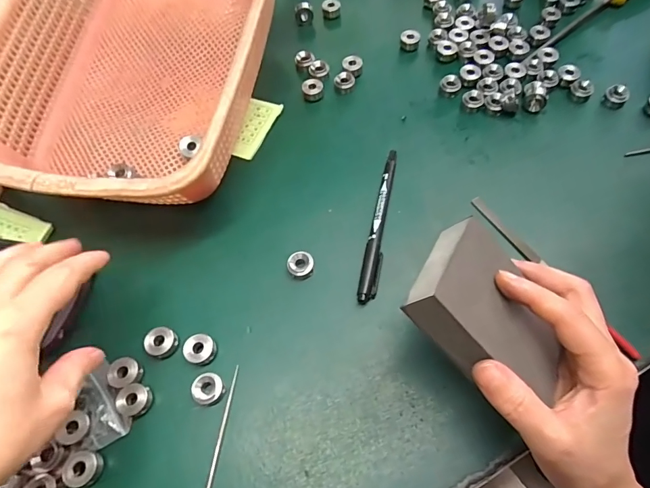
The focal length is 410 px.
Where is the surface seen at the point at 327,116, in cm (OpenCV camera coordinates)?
(0.4, -11.7, 38.6)

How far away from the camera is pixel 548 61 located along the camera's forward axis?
15.00 inches

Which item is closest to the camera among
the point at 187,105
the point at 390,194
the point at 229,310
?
the point at 229,310

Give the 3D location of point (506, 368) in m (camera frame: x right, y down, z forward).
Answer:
(0.088, 0.060, 0.189)

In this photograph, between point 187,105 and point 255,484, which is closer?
point 255,484

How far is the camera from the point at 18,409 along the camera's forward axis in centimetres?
18.7

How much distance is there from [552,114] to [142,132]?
0.37 m

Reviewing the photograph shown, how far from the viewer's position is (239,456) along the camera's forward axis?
0.26 meters

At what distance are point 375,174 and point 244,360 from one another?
17.8cm

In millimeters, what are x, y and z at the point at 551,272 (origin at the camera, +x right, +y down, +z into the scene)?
(133, 17, 230)

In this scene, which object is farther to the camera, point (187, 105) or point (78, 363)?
point (187, 105)

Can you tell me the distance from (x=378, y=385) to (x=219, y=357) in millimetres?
111

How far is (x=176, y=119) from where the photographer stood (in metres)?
0.38

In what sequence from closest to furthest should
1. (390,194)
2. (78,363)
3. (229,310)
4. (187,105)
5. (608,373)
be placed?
(608,373) → (78,363) → (229,310) → (390,194) → (187,105)

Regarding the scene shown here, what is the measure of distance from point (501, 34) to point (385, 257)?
0.27 meters

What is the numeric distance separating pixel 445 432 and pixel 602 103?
12.71 inches

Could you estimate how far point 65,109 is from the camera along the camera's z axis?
0.40 metres

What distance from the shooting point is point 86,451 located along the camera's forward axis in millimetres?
262

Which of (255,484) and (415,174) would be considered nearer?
(255,484)

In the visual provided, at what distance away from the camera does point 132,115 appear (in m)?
0.39

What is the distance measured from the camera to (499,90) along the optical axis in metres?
0.37

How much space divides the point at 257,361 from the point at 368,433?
88 millimetres

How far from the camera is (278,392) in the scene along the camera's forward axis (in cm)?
27.2
